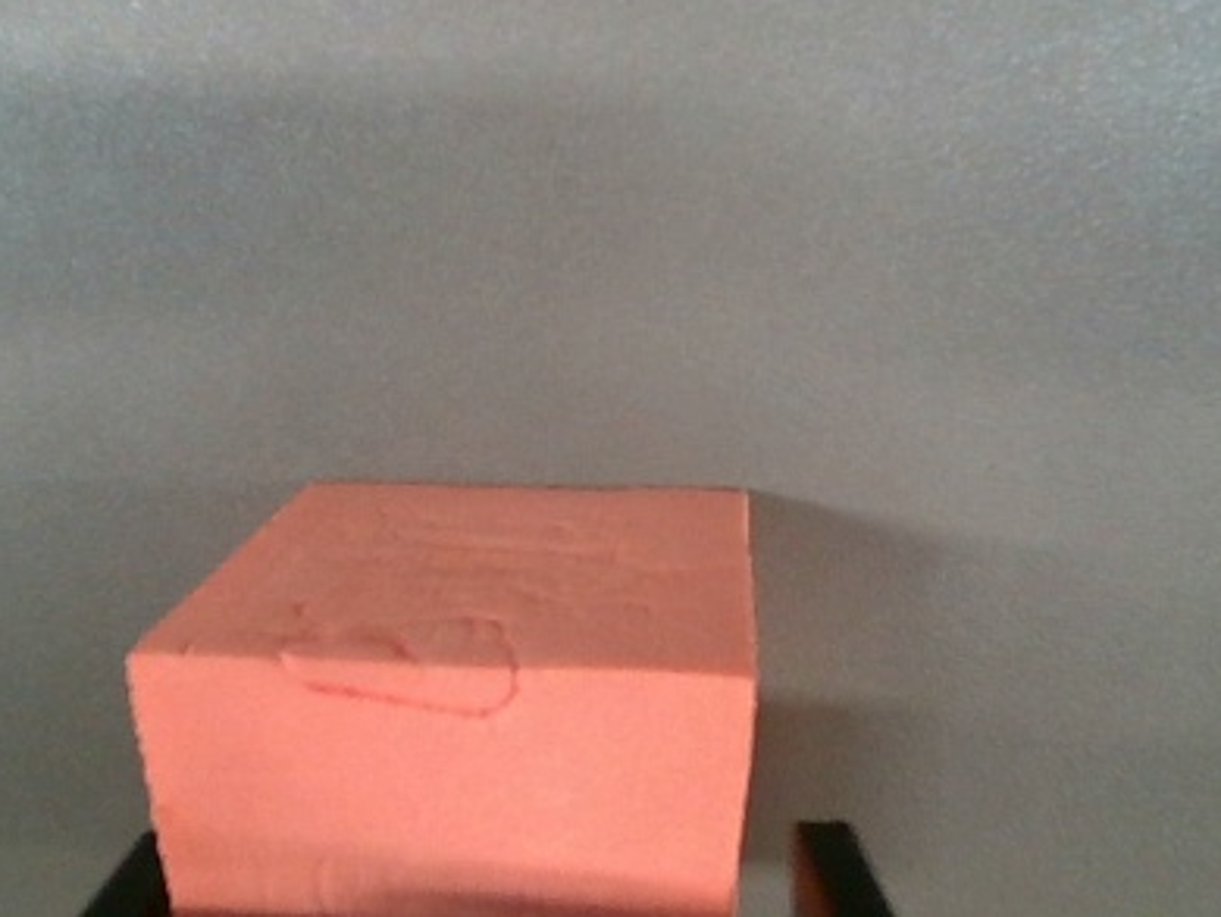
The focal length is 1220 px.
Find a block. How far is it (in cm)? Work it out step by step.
Location: (443, 724)
Edges: (156, 822), (741, 830)
Size in the image = √((741 - 156)² + (830 - 822)²) = 585 px
Physical size ≈ 5.9 cm
Depth = focal length × physical size / size in the image = 1220 × 5.9 / 585 = 12.3 cm
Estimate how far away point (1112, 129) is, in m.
0.14
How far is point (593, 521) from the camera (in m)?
0.15
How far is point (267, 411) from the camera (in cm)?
16.3
